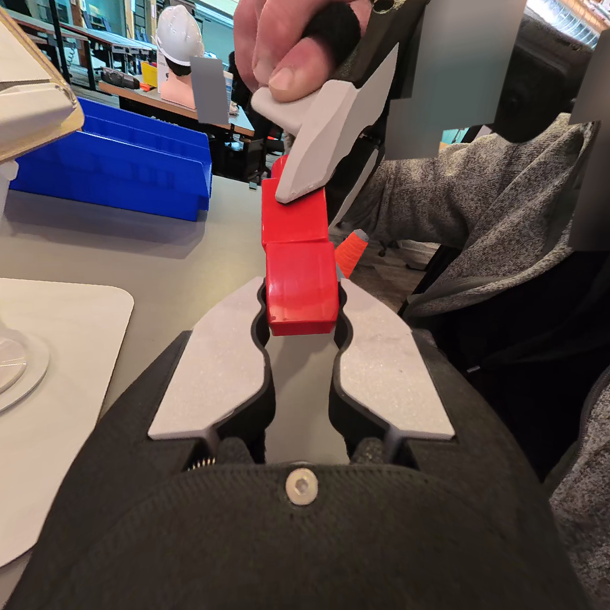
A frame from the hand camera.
i need the depth for point 384,204
(a) 75.7 cm (b) 38.3 cm (c) 19.3 cm (d) 149.7 cm
(b) 38.3 cm
i need the depth for point 380,223
(a) 25.2 cm (b) 40.3 cm
(b) 40.3 cm
i need the depth for point 423,230
(a) 39.9 cm (b) 9.3 cm (c) 15.1 cm (d) 24.6 cm
(a) 39.9 cm
